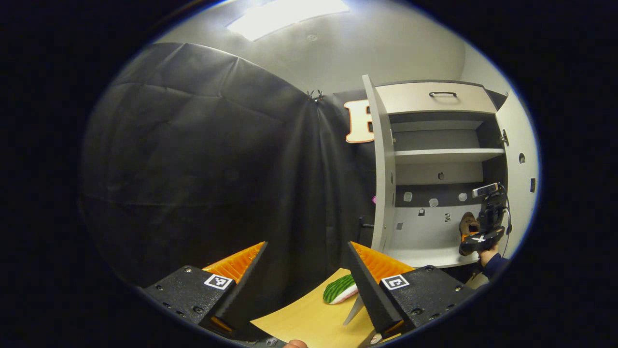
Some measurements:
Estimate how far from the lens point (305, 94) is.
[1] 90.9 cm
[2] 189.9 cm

1

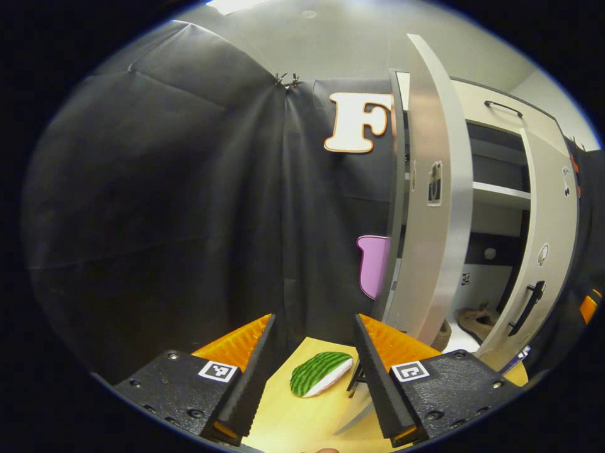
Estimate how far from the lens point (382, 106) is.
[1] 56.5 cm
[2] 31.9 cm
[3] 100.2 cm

1

